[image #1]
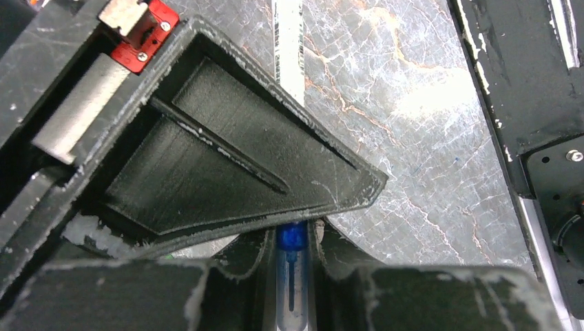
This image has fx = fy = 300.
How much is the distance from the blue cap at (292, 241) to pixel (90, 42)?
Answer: 82 millimeters
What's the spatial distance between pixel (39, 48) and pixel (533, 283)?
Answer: 96 millimeters
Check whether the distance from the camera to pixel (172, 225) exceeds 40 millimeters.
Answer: Yes
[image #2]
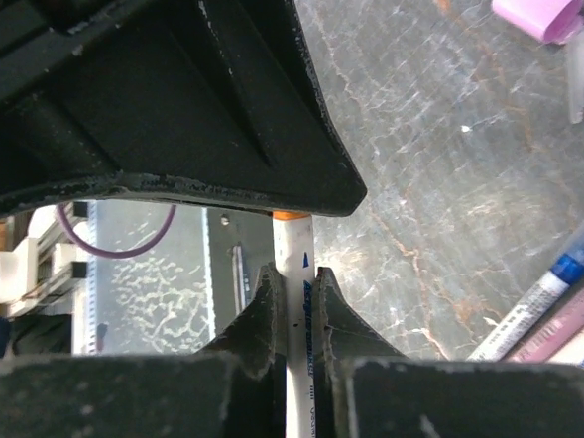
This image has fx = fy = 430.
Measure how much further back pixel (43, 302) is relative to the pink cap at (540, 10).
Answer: 668 millimeters
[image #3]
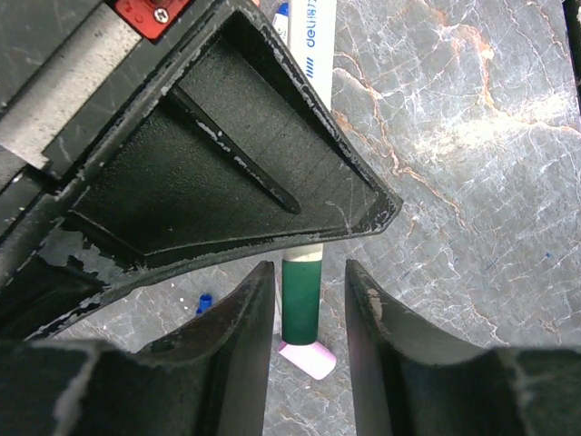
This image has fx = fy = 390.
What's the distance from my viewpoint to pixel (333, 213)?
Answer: 122 millimeters
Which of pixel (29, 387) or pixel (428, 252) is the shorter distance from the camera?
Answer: Pixel (29, 387)
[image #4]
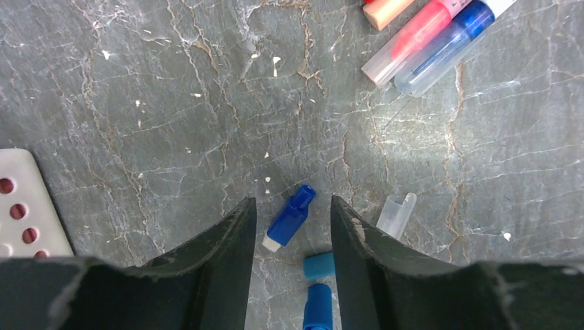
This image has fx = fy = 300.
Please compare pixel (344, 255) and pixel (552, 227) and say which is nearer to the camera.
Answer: Pixel (344, 255)
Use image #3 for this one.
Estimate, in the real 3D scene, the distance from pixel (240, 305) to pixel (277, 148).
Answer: 42 millimeters
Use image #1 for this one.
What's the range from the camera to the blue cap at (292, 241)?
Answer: 107 millimeters
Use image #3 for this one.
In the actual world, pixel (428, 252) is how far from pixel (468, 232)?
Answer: 29 millimeters
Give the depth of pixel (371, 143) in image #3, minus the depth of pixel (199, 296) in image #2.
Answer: -205 millimeters
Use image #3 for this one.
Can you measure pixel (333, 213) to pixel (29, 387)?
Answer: 97 millimeters
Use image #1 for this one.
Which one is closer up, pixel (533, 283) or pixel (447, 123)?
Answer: Pixel (533, 283)
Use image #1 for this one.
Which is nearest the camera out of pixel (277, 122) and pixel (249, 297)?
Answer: Pixel (249, 297)
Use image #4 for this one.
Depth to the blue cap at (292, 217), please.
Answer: 155 millimeters
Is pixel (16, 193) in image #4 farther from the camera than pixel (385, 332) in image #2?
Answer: No
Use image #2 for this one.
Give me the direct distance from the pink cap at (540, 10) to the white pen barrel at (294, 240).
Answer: 179 millimeters
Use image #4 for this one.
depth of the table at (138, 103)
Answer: 152 millimeters
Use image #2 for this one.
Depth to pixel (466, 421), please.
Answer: 31 millimeters
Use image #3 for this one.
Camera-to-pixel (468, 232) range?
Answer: 254 millimeters
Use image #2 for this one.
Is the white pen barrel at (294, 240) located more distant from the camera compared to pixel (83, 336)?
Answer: No
